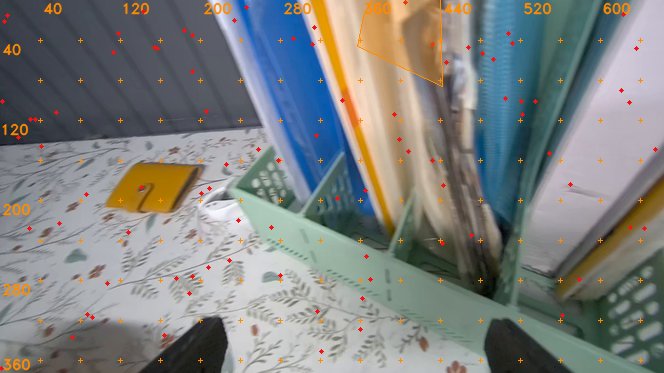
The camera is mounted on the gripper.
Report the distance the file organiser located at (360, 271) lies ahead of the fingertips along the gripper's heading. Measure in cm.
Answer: 11.7 cm
